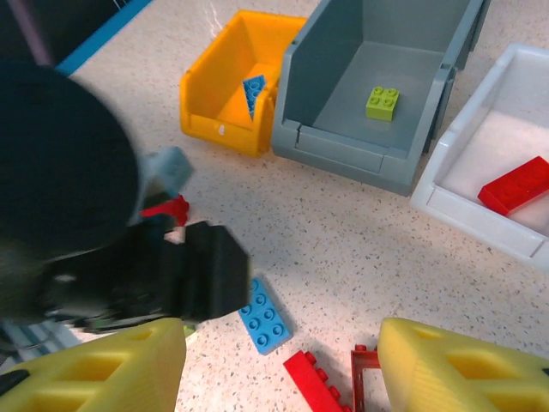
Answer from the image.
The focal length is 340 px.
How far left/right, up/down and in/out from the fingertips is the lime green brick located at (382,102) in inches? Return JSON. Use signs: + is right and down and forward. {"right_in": 4.8, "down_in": -0.4, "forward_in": 13.3}
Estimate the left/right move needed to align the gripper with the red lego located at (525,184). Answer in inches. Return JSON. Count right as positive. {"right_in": 8.9}
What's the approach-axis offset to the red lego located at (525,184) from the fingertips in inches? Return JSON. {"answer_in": 8.5}
